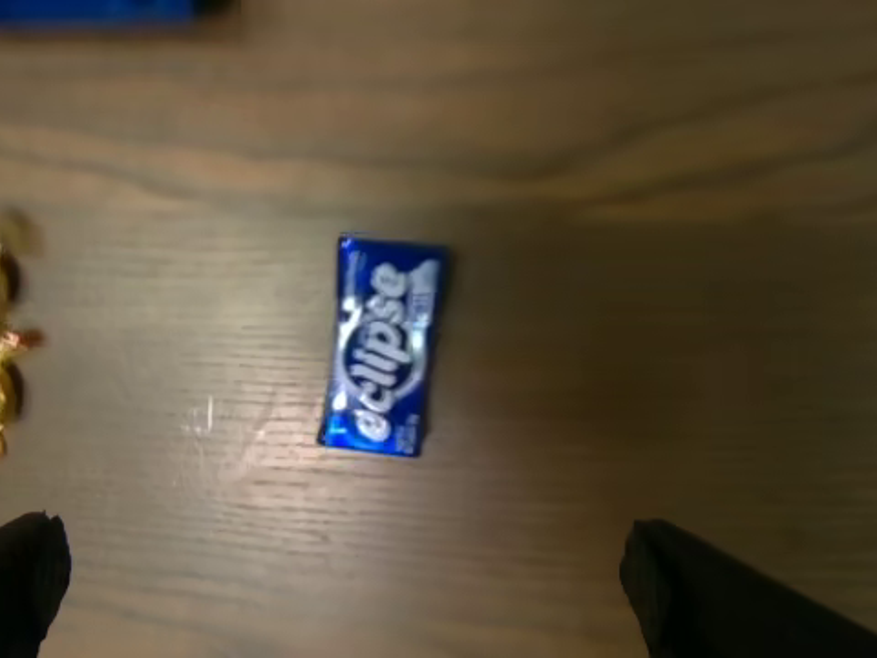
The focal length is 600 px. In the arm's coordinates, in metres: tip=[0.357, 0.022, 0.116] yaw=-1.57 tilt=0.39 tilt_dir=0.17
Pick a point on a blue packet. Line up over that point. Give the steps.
Blue packet: at (386, 344)
Spot straight below the gripper: (378, 387)
Error right in the picture ≈ 0.003 m
Error up in the picture ≈ 0.016 m
Picture right, in the arm's axes = (cos(yaw), sin(yaw)) = (cos(-1.57), sin(-1.57)) = (0.001, -1.000)
Picture up, in the arm's axes = (-sin(yaw), cos(yaw)) = (1.000, 0.001)
Move = error right × picture right + error up × picture up = 0.003 × (0.001, -1.000) + 0.016 × (1.000, 0.001) = (0.016, -0.003) m
Target = tip + move = (0.357, 0.022) + (0.016, -0.003) = (0.373, 0.019) m
Length of the move = √(0.016² + (-0.003)²) = 0.016 m
Lined up already (within 0.02 m)? 0.016 < 0.02, so yes
